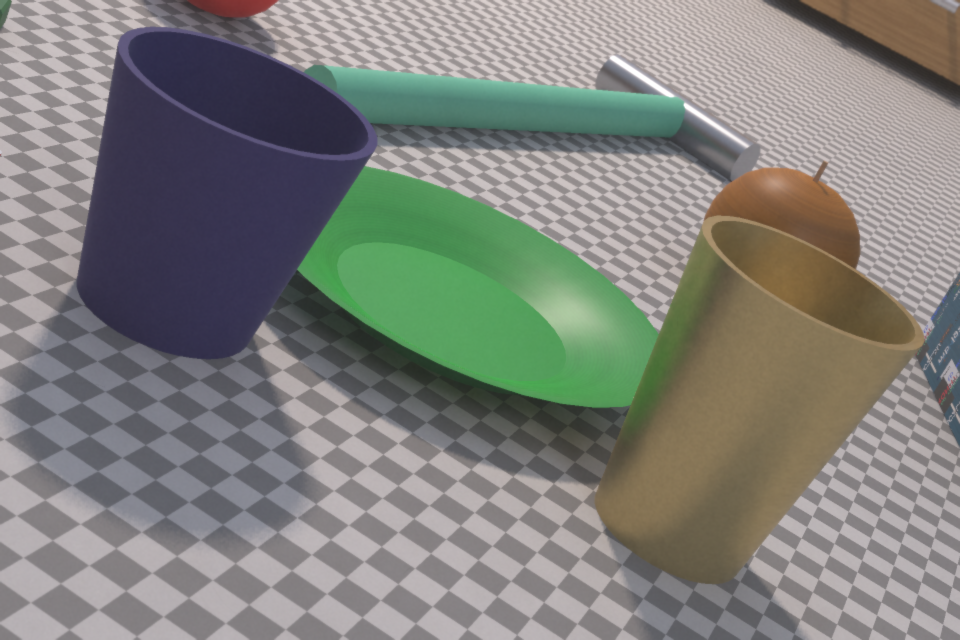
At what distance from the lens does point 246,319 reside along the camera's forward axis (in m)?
0.470

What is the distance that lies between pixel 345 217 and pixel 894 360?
22.9cm

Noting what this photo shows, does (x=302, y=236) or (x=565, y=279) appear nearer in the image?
(x=302, y=236)

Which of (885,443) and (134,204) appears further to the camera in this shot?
(885,443)

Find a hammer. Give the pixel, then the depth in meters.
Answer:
(548, 108), 0.817 meters

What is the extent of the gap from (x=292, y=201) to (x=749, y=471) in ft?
0.506

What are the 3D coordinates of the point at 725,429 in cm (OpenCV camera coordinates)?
(7.1, 3.2, 45.4)

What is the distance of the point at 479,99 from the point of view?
2.524ft

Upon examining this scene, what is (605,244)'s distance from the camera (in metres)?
0.726

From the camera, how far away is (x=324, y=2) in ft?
2.899

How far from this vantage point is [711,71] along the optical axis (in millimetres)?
1185

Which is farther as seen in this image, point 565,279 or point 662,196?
point 662,196

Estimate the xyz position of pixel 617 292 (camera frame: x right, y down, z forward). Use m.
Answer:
(0.055, -0.011, 0.621)

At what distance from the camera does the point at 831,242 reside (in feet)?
2.268

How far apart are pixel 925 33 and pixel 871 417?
98.4cm

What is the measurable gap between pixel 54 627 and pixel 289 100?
0.687 feet

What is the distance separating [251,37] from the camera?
769 millimetres

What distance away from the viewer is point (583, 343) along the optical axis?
59.0cm
